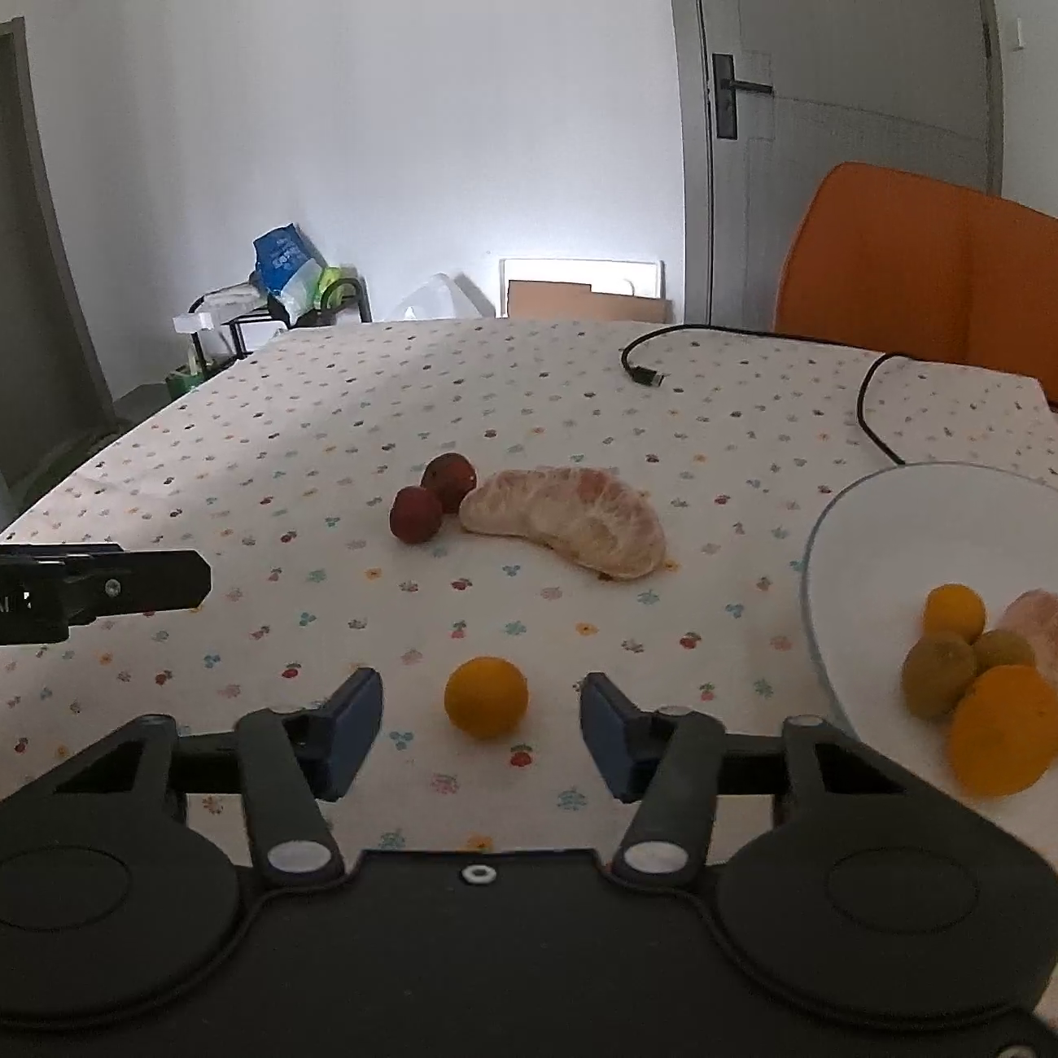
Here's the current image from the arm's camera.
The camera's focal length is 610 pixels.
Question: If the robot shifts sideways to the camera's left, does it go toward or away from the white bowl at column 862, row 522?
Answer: away from

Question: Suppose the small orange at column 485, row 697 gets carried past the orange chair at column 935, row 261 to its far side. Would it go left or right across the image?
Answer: right

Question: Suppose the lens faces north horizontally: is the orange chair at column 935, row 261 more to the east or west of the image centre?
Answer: east

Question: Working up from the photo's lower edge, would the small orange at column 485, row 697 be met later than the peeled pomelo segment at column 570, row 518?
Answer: no

